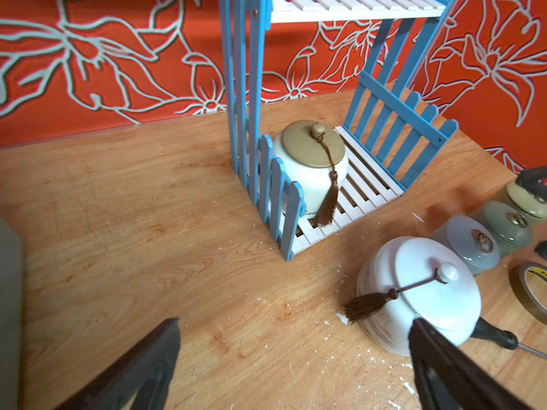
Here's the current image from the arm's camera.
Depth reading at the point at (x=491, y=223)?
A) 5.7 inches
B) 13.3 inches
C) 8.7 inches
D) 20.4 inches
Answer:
B
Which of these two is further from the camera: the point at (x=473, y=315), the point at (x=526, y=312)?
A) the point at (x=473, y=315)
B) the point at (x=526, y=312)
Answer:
B
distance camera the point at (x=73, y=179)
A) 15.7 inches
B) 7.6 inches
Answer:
A
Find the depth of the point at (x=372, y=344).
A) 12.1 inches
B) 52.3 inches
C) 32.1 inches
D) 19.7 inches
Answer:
A
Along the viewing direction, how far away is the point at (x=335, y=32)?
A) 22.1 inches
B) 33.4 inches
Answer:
A
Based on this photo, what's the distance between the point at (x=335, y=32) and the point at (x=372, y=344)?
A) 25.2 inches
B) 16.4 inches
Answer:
A
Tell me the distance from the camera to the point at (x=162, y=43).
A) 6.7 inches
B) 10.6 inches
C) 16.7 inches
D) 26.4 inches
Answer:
C
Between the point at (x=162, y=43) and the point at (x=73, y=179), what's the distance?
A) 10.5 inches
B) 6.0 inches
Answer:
A
